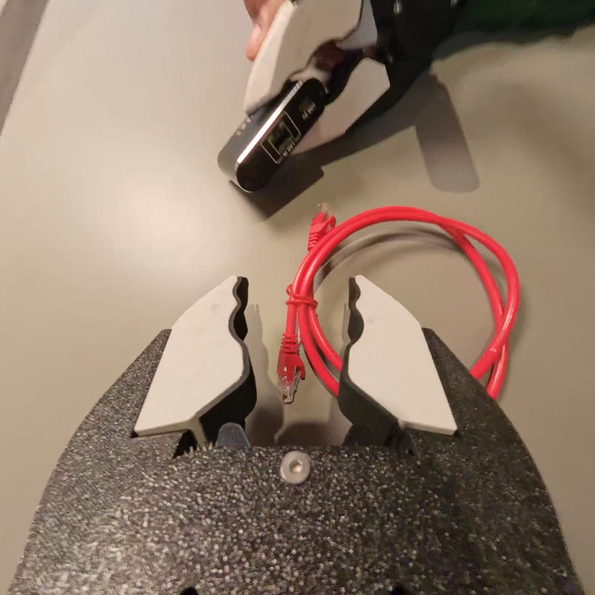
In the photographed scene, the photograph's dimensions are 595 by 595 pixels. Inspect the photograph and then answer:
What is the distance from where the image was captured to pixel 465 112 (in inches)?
8.50

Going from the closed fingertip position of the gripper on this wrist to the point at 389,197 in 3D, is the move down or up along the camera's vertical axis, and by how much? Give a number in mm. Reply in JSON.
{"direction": "up", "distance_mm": 67}

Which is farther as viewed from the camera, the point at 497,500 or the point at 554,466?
the point at 554,466

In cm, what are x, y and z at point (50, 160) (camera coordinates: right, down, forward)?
(-20.4, -11.3, 20.7)

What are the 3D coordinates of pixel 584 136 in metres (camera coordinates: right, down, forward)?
(0.237, -0.133, 0.207)

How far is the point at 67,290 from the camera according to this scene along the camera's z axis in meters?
0.176

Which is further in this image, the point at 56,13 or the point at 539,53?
the point at 56,13

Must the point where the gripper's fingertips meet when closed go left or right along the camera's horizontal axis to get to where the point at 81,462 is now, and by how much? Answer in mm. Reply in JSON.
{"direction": "left", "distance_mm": 46}

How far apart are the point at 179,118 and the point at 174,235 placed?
11.5cm

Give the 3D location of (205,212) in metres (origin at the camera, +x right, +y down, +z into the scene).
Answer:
(-0.071, -0.066, 0.192)

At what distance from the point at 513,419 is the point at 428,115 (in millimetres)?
241

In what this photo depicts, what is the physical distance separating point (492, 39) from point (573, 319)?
27.4cm

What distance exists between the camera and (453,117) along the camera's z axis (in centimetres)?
21.5

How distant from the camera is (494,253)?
6.37 inches

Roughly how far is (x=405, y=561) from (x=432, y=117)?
28.2 centimetres

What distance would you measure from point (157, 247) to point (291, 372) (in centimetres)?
13.5

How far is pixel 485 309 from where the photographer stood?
0.552 ft

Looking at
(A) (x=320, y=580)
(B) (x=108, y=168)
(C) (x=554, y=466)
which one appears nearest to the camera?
(A) (x=320, y=580)

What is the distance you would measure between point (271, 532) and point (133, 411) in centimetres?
4.4

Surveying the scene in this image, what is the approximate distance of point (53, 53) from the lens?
9.52 inches

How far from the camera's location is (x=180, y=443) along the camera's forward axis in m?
0.057

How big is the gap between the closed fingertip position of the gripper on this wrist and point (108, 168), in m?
0.191

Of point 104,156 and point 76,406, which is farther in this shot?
point 104,156

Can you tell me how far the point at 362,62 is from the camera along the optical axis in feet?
0.528

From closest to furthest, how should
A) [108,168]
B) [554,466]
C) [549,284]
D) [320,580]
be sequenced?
1. [320,580]
2. [554,466]
3. [549,284]
4. [108,168]

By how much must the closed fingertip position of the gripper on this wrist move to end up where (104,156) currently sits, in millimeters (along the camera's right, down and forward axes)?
(-160, -107, 64)

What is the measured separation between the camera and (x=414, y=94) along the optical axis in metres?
0.223
